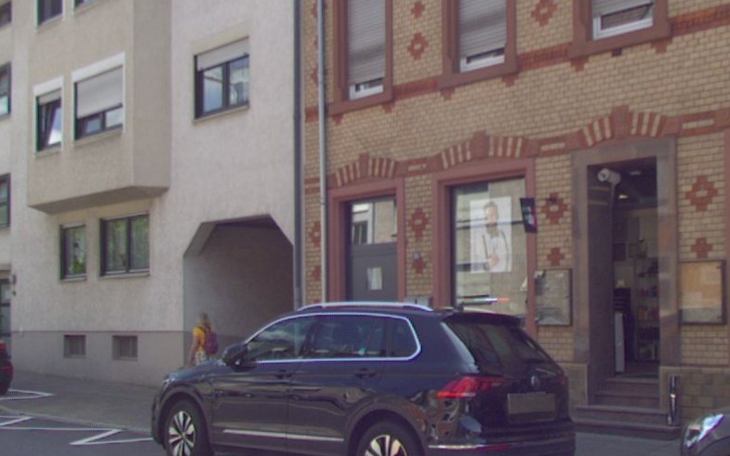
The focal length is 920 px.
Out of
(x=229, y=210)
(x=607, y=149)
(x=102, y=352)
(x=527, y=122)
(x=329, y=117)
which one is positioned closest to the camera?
(x=607, y=149)

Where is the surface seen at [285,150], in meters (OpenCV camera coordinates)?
(-1.33, -1.26, 15.67)

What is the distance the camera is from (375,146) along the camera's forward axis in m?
14.1

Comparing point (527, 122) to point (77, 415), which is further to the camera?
point (77, 415)

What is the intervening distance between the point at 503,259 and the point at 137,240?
9.65 meters

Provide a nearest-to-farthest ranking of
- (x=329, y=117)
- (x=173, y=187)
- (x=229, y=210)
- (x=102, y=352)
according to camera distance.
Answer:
1. (x=329, y=117)
2. (x=229, y=210)
3. (x=173, y=187)
4. (x=102, y=352)

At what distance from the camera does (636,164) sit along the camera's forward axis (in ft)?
36.0

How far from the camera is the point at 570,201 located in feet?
38.1

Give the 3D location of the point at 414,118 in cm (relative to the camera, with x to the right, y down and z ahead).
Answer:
(73, -153, 1348)

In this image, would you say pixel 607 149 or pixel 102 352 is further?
pixel 102 352

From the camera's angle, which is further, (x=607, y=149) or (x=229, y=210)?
(x=229, y=210)

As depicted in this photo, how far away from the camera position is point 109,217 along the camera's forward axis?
63.6 ft

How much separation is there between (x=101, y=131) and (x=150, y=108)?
1.52m

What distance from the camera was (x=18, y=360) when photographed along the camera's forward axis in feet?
73.0

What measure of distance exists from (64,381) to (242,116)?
7.17 metres

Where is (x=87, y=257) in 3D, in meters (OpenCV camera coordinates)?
(-6.02, 0.63, 20.15)

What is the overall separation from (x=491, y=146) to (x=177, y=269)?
765 cm

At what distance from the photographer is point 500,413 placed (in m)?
7.01

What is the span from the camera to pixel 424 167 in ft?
43.9

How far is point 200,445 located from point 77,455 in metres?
3.75

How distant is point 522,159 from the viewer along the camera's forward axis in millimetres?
12120

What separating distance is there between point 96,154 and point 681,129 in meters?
12.3

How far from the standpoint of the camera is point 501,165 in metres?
12.4
